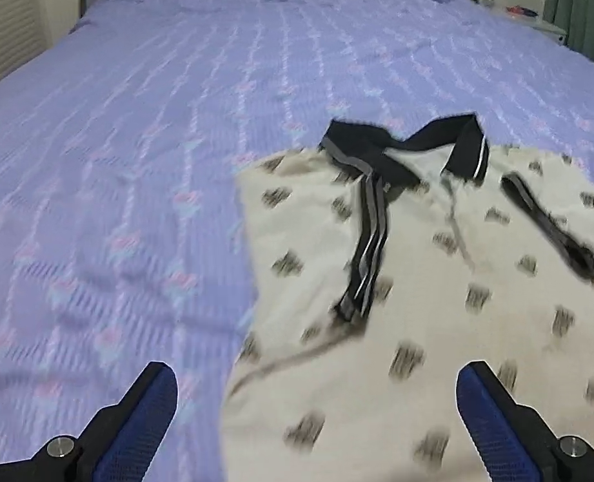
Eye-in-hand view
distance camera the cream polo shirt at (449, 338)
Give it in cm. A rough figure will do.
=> 22 cm
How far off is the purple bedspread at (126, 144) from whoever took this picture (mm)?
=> 387 mm
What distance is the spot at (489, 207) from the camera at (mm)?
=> 304 mm
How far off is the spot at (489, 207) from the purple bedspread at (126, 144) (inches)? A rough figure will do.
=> 14 in
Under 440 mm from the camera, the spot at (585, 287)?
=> yes
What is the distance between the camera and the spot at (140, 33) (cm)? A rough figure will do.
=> 83 cm
